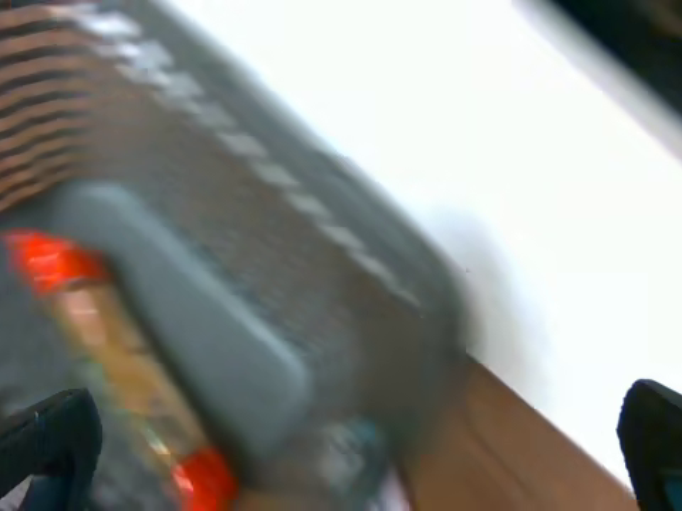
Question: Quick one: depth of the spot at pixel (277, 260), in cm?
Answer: That's 45.3 centimeters.

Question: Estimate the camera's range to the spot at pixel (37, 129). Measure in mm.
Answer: That's 408 millimeters.

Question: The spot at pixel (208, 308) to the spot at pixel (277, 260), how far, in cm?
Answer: I get 11.2 centimeters.

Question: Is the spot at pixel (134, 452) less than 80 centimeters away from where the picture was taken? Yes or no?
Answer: Yes

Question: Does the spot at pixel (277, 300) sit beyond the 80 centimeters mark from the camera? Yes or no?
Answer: No

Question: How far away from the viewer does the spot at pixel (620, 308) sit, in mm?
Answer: 449 millimeters or so.

